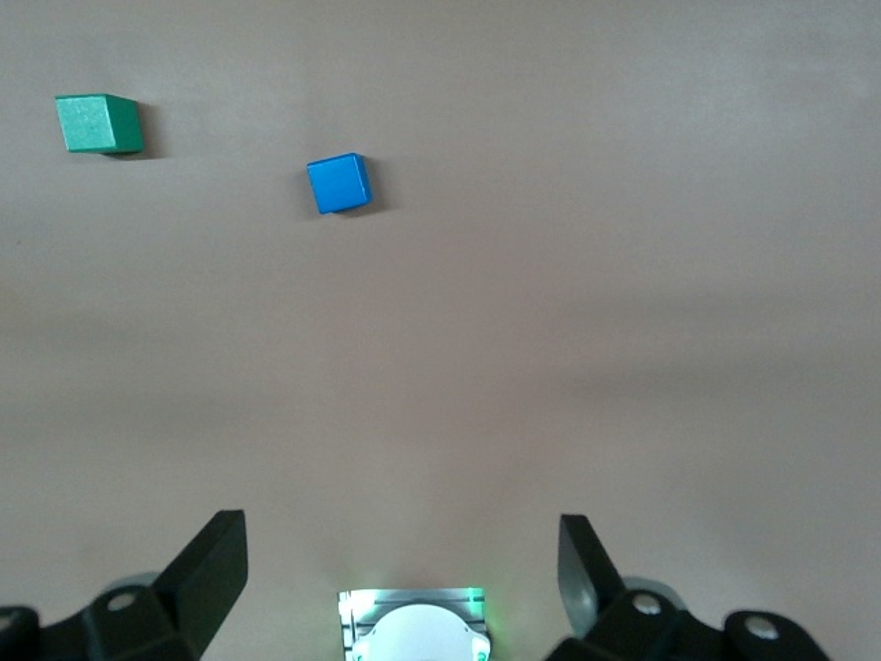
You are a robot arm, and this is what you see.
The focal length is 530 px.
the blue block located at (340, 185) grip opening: 0.05 metres
